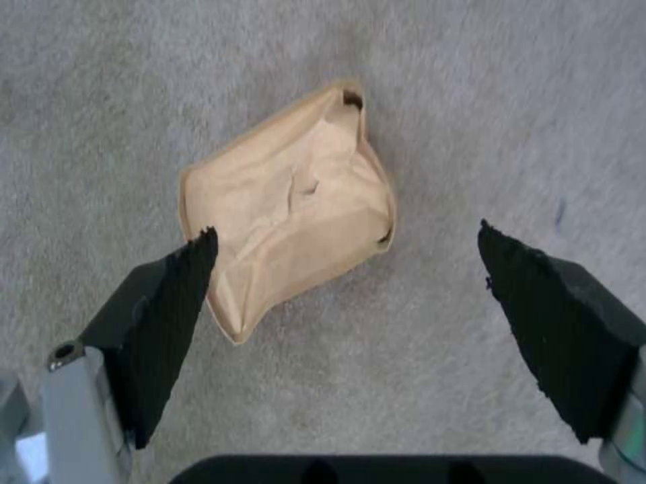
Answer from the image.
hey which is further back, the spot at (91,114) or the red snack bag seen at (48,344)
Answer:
not in this picture
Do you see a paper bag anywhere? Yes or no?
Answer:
yes
